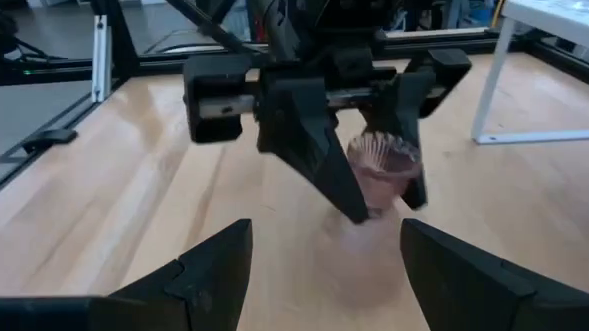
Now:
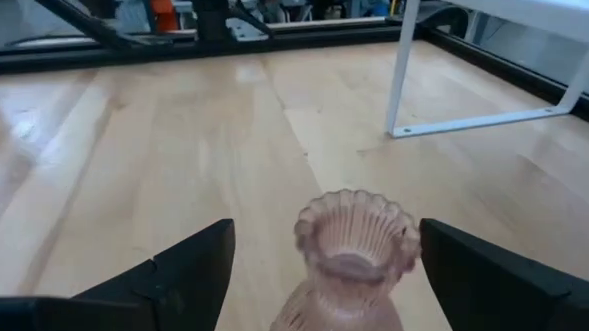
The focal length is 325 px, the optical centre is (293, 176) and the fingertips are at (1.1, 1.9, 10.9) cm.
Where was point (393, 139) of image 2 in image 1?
[478, 145]
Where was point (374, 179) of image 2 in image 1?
[454, 179]
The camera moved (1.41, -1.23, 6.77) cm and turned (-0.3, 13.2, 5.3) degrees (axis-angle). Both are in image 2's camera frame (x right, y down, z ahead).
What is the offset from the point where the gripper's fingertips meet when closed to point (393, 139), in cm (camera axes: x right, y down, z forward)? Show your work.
Same point in image 1: (478, 145)
Lens distortion: small
Without the rotation = (478, 145) rotated by (0.3, -13.2, -5.3) degrees = (386, 134)
Shift in x = 386 - 393 = -7 px, too small to triangulate
Estimated depth: about 31.2 cm
Right of the camera = (x - centre x) * depth / focal length = (393 - 293) * 31.2 / 325 = 9.6 cm
Down from the camera = (y - centre y) * depth / focal length = (139 - 176) * 31.2 / 325 = -3.6 cm
From the fingertips = (right, down, depth) - fingertips = (9.6, -3.6, 31.2) - (1.1, 1.9, 10.9) = (8.5, -5.5, 20.3) cm
If I closed now, would that point be between the fingertips? no
